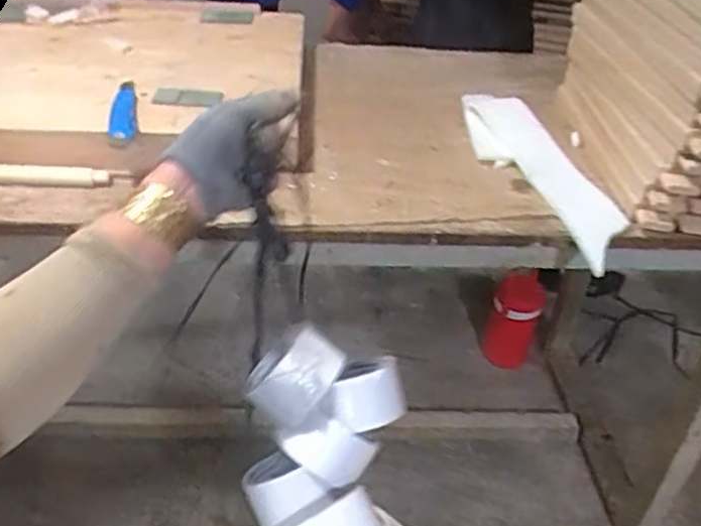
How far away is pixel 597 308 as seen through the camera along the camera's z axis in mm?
2111

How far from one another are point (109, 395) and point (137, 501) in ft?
1.04

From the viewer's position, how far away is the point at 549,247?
875 mm

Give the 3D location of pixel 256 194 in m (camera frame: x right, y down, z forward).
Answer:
(-0.075, -0.055, 0.532)

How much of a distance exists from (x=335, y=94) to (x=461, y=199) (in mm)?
468

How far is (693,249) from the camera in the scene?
36.17 inches

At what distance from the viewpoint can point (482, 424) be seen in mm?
1614

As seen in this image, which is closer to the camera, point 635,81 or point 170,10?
point 635,81

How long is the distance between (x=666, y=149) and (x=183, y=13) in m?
0.89

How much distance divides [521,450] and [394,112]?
2.886ft

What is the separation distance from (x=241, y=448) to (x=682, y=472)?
36.86 inches

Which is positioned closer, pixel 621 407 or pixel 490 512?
pixel 490 512

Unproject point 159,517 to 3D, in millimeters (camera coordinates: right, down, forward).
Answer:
(-408, 545, 1415)

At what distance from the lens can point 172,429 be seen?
62.64 inches

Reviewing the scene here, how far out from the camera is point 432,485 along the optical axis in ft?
4.86

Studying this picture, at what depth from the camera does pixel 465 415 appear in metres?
1.63

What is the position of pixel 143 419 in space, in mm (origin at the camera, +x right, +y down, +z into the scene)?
(-505, 383, 1618)

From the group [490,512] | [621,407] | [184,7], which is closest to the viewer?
[184,7]

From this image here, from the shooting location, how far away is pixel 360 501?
1.779 feet

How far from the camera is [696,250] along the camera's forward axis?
91.9 centimetres

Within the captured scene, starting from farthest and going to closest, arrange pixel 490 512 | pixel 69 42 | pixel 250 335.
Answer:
pixel 250 335, pixel 490 512, pixel 69 42

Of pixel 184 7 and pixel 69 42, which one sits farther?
pixel 184 7

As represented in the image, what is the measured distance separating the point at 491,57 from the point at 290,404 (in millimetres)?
988
